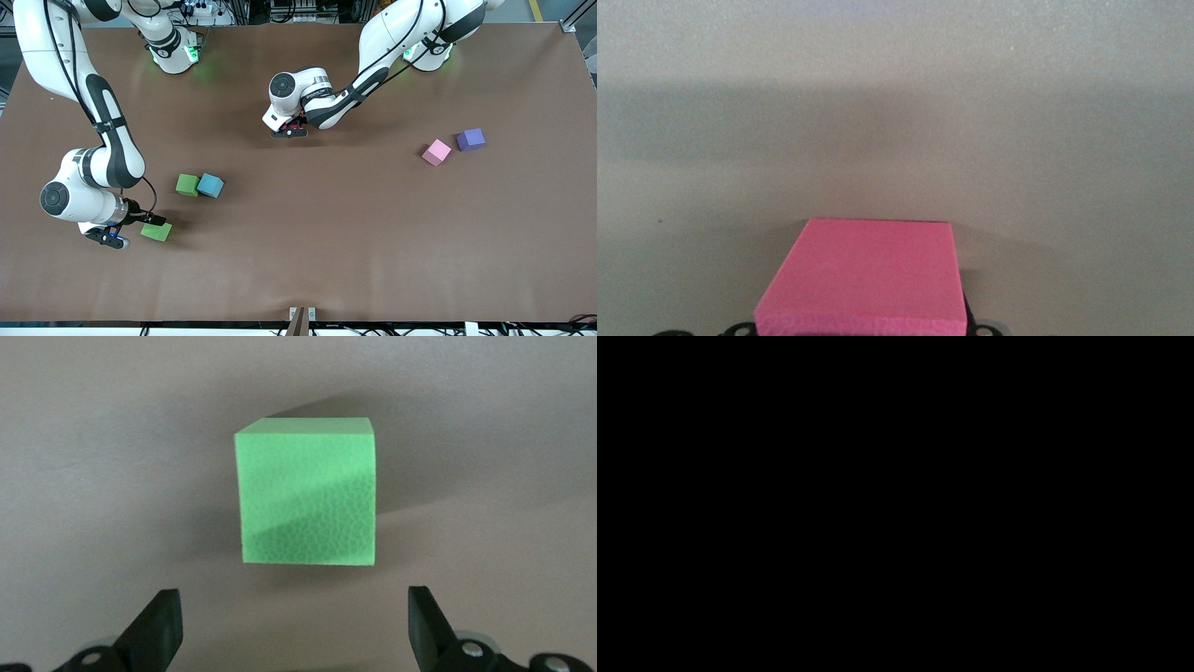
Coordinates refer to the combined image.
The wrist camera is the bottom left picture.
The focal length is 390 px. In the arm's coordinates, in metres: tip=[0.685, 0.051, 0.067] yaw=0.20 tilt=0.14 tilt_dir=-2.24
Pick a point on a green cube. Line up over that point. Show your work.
Green cube: at (307, 492)
Where the gripper would land: (314, 527)
Error right in the picture ≈ 0.004 m
Error up in the picture ≈ 0.041 m
Picture right, in the arm's axes = (cos(yaw), sin(yaw)) = (cos(0.20), sin(0.20)) = (0.980, 0.199)
Picture up, in the arm's axes = (-sin(yaw), cos(yaw)) = (-0.199, 0.980)
Move = error right * picture right + error up * picture up = 0.004 * (0.980, 0.199) + 0.041 * (-0.199, 0.980) = (-0.004, 0.041) m
New position = tip + move = (0.685, 0.051) + (-0.004, 0.041) = (0.681, 0.092) m
Distance to move = sqrt((-0.004)^2 + 0.041^2) = 0.041 m
Lined up to begin with (within 0.02 m)? 0.041 >= 0.02, so no
